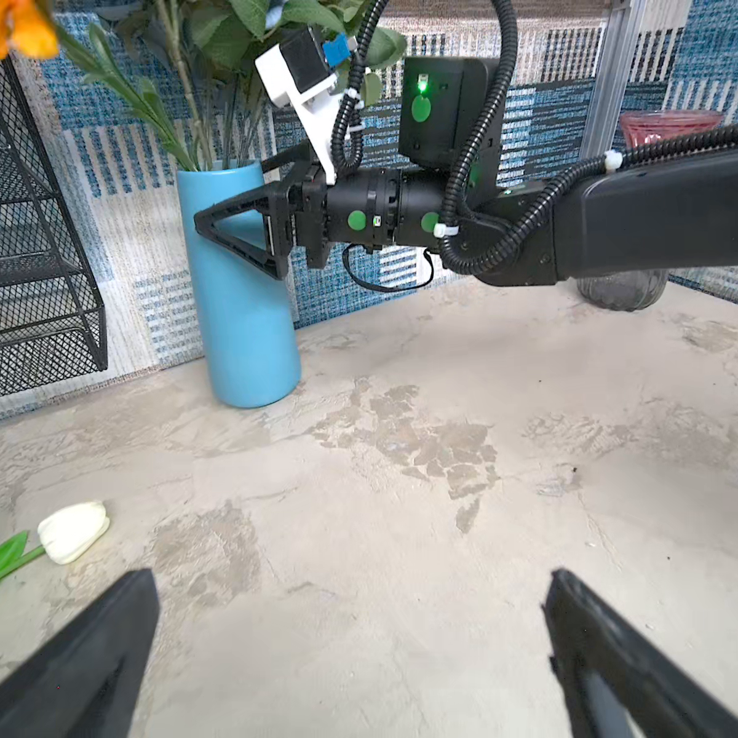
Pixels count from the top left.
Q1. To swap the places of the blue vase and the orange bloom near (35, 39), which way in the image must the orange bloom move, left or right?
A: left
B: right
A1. B

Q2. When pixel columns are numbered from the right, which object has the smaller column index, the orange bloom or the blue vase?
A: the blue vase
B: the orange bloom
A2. A

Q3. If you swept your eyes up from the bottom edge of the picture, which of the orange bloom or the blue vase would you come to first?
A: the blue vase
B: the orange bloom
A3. A

